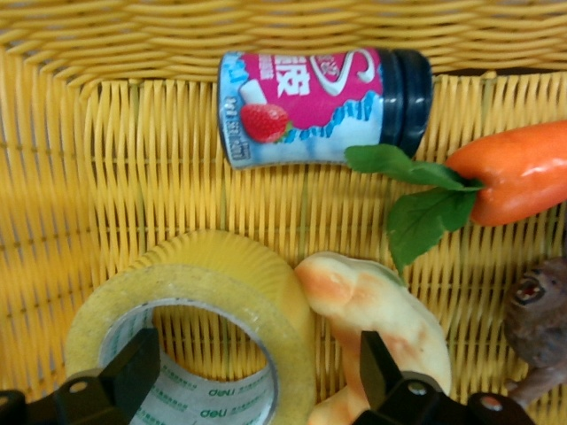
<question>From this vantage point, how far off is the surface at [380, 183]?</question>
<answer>The depth is 18.1 centimetres.</answer>
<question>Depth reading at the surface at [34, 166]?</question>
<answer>It's roughly 16.1 centimetres from the lens.</answer>
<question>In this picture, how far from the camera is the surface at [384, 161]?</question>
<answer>I'd say 13.5 centimetres.</answer>
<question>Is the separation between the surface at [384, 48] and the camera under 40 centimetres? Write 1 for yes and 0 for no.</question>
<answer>1</answer>
